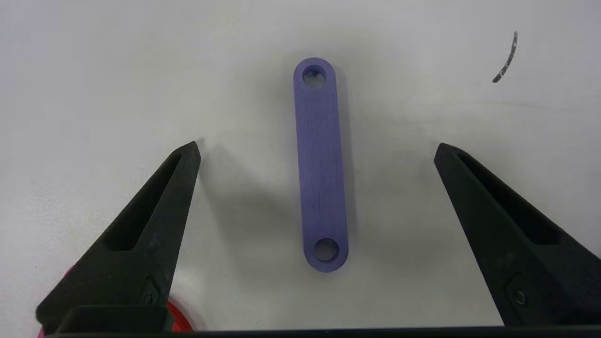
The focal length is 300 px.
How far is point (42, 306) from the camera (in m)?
0.06
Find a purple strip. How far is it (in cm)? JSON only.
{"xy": [321, 165], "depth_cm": 12.4}
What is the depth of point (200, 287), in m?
0.13
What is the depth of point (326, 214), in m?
0.12
